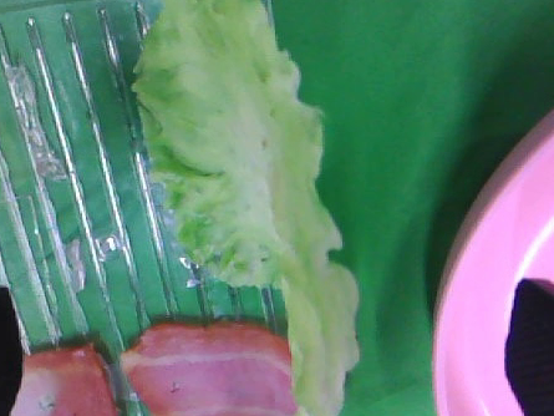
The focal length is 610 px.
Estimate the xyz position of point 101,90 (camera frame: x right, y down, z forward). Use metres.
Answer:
(-0.054, -0.036, 0.187)

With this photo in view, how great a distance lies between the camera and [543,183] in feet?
0.62

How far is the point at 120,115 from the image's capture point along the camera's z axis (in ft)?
0.62

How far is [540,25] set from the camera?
18.0cm

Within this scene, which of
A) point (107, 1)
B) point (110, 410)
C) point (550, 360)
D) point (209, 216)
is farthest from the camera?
point (110, 410)

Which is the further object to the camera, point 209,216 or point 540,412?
point 209,216

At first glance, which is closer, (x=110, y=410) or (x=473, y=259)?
(x=473, y=259)

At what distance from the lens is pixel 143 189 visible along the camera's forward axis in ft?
0.65

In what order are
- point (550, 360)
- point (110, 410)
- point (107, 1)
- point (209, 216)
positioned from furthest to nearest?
point (110, 410) → point (209, 216) → point (107, 1) → point (550, 360)

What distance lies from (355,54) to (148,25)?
63 millimetres

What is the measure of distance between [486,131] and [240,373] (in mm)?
116

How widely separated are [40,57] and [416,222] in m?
0.13

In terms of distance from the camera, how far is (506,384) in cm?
21.6

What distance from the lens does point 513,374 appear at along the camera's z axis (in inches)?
4.88

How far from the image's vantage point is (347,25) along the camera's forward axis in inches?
7.09

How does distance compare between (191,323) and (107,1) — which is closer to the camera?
(107,1)

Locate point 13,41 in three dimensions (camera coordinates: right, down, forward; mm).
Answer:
(-80, -50, 182)

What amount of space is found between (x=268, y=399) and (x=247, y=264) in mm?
52

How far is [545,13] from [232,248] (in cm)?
12.0

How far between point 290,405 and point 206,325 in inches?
1.64

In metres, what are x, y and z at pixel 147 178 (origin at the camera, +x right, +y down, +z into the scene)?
(-0.042, -0.009, 0.198)

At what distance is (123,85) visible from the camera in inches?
7.35

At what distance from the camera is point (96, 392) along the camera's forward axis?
220mm
